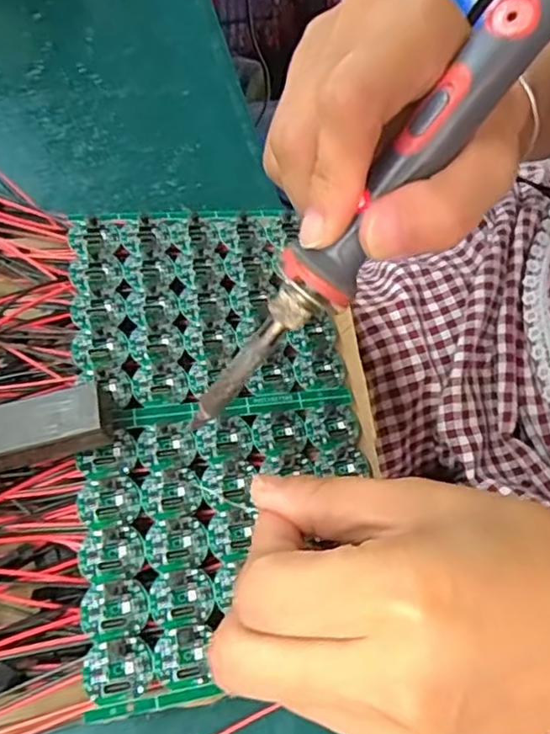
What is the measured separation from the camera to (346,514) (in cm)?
19.0

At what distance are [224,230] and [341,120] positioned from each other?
0.134 meters

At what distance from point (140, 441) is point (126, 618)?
6.3 centimetres

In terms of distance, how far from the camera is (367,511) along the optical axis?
0.617 ft

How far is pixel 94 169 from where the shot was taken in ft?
1.115

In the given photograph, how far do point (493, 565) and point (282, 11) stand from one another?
1.407 metres

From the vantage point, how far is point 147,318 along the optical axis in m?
0.270

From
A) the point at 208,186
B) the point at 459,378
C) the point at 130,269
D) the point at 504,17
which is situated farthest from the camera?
the point at 459,378

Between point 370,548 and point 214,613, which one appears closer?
point 370,548

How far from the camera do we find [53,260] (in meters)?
0.293

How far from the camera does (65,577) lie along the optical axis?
8.88 inches

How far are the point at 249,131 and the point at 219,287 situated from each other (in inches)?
4.92

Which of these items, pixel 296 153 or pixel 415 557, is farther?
pixel 296 153

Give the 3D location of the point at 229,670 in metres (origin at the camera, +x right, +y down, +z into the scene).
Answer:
(-0.011, 0.078, 0.163)

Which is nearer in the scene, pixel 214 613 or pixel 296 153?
pixel 296 153

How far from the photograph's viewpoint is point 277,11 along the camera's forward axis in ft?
4.373

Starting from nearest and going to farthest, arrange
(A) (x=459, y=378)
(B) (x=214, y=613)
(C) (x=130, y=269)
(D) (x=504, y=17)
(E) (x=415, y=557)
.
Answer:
1. (E) (x=415, y=557)
2. (D) (x=504, y=17)
3. (B) (x=214, y=613)
4. (C) (x=130, y=269)
5. (A) (x=459, y=378)

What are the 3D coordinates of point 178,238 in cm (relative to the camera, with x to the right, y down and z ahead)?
(-4.3, -5.9, 29.3)

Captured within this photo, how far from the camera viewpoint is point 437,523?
168 mm

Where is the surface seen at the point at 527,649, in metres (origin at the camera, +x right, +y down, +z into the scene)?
(0.064, 0.071, 0.154)

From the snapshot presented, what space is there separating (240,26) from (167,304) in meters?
1.288

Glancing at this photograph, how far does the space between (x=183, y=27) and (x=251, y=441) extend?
0.949 feet

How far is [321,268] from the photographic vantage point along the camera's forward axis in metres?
0.195
